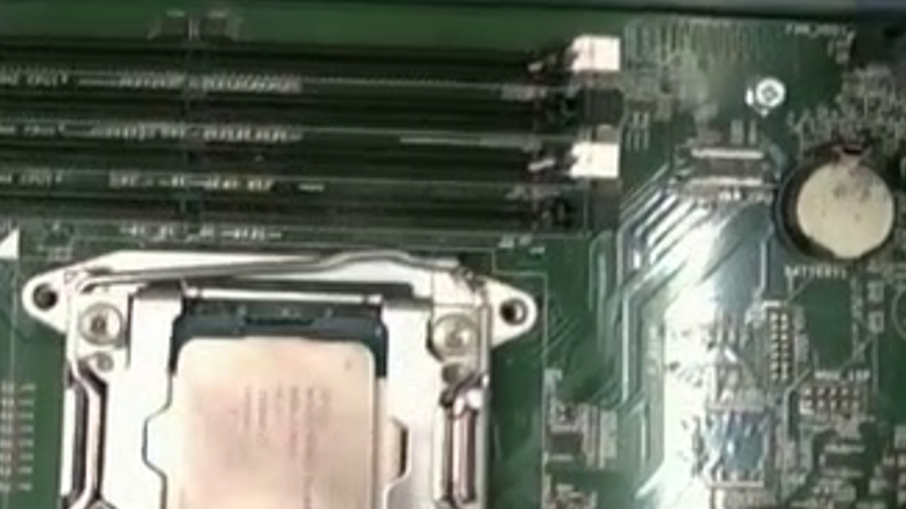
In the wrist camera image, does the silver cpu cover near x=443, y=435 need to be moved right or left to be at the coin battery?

right

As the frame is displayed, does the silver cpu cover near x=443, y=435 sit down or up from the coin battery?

down

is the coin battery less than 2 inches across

Yes.

